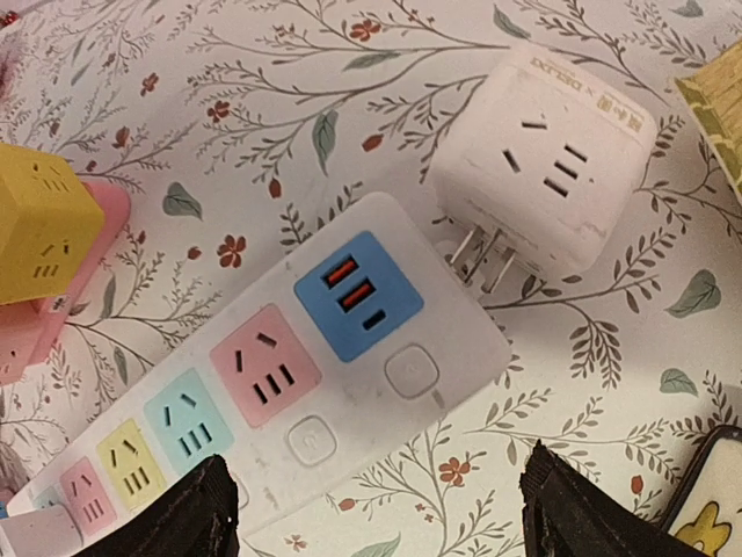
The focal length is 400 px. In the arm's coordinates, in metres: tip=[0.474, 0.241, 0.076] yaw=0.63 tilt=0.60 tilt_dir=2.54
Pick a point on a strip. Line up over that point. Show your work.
Strip: pixel (394, 337)
Spot straight below the gripper: (397, 446)
Error right in the image: about 0.000 m
Error up in the image: about 0.037 m
Image right, in the arm's axes = (cos(yaw), sin(yaw)) = (cos(0.63), sin(0.63)) = (0.808, 0.589)
Image up, in the arm's axes = (-sin(yaw), cos(yaw)) = (-0.589, 0.808)
Move = error right * image right + error up * image up = 0.000 * (0.808, 0.589) + 0.037 * (-0.589, 0.808) = (-0.022, 0.030) m
New position = tip + move = (0.474, 0.241) + (-0.022, 0.030) = (0.452, 0.271) m
Length of the move = sqrt((-0.022)^2 + 0.030^2) = 0.037 m
Lined up already (within 0.02 m)? 0.037 >= 0.02, so no
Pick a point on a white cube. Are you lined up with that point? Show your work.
White cube: pixel (545, 174)
Spot straight below the gripper: (397, 446)
Error right in the image: about 0.047 m
Error up in the image: about 0.080 m
Image right, in the arm's axes = (cos(yaw), sin(yaw)) = (cos(0.63), sin(0.63)) = (0.808, 0.589)
Image up, in the arm's axes = (-sin(yaw), cos(yaw)) = (-0.589, 0.808)
Move = error right * image right + error up * image up = 0.047 * (0.808, 0.589) + 0.080 * (-0.589, 0.808) = (-0.009, 0.092) m
New position = tip + move = (0.474, 0.241) + (-0.009, 0.092) = (0.465, 0.333) m
Length of the move = sqrt((-0.009)^2 + 0.092^2) = 0.092 m
Lined up (within 0.02 m)? 0.092 >= 0.02, so no
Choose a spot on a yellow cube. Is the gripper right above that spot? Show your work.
Yellow cube: pixel (41, 226)
Spot straight below the gripper: (397, 446)
Error right in the image: about -0.152 m
Error up in the image: about 0.082 m
Image right, in the arm's axes = (cos(yaw), sin(yaw)) = (cos(0.63), sin(0.63)) = (0.808, 0.589)
Image up, in the arm's axes = (-sin(yaw), cos(yaw)) = (-0.589, 0.808)
Move = error right * image right + error up * image up = -0.152 * (0.808, 0.589) + 0.082 * (-0.589, 0.808) = (-0.171, -0.023) m
New position = tip + move = (0.474, 0.241) + (-0.171, -0.023) = (0.303, 0.218) m
Length of the move = sqrt((-0.171)^2 + (-0.023)^2) = 0.173 m
Lined up (within 0.02 m)? 0.173 >= 0.02, so no
